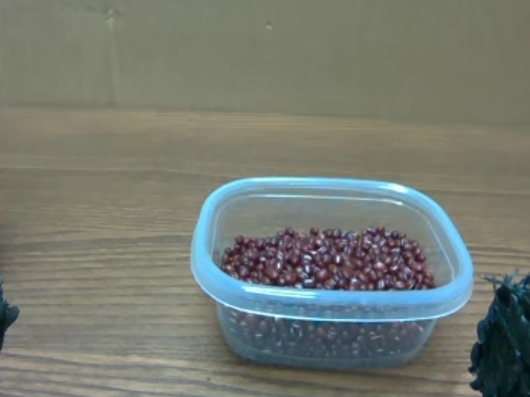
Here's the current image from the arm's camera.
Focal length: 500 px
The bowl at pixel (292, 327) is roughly 15.0 centimeters across.
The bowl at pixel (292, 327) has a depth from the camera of 26.6 centimeters.
